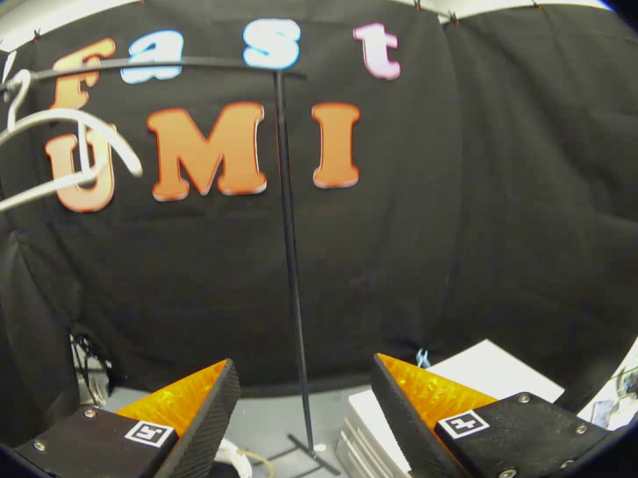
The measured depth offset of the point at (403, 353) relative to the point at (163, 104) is 58.4 centimetres.
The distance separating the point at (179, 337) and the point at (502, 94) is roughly 178.0 centimetres.
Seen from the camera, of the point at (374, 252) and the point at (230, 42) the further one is the point at (374, 252).
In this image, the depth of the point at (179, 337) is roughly 98.0 centimetres.
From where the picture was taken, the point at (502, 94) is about 85.3 centimetres away.
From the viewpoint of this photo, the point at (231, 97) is 78.6 centimetres away.
